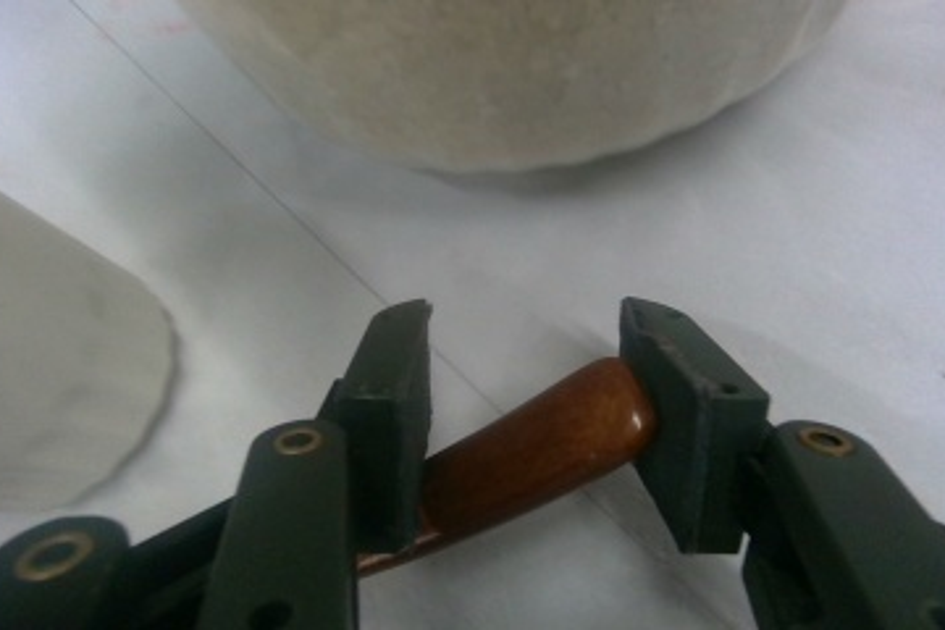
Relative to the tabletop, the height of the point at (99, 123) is 0.0 centimetres.
